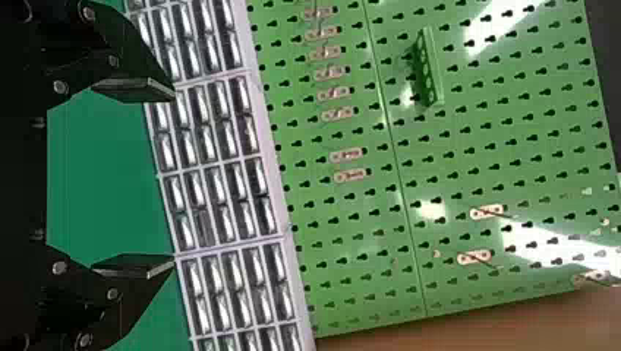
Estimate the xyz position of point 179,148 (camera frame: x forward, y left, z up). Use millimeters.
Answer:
(621, 261, 59)

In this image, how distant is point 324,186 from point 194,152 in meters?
0.31

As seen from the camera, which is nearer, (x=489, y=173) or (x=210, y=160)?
(x=210, y=160)

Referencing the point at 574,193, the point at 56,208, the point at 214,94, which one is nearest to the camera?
the point at 56,208

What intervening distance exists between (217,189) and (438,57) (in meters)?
0.59

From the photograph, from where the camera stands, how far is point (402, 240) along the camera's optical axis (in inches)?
29.71

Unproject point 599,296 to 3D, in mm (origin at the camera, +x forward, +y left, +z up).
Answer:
(736, -676, -277)

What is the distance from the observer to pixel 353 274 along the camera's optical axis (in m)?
0.76

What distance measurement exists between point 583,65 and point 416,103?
39.4 cm

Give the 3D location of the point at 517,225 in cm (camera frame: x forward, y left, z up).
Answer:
(74.0, -48.5, -11.2)

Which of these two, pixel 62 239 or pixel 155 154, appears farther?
pixel 155 154

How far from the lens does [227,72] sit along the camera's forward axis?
2.020 feet

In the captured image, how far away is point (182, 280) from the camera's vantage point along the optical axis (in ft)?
2.04

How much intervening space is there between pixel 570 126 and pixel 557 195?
164mm

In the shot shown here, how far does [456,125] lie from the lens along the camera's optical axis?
744 mm

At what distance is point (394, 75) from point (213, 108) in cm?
42.6

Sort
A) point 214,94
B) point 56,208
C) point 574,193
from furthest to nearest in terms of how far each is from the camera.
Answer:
point 574,193 → point 214,94 → point 56,208

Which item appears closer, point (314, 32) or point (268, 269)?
point (268, 269)

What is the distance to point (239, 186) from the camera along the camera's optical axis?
0.62 metres

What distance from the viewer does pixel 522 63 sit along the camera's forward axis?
0.73 metres

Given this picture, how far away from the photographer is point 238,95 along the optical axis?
616 millimetres

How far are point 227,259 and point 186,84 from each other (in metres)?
0.36

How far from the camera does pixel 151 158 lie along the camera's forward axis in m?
0.62
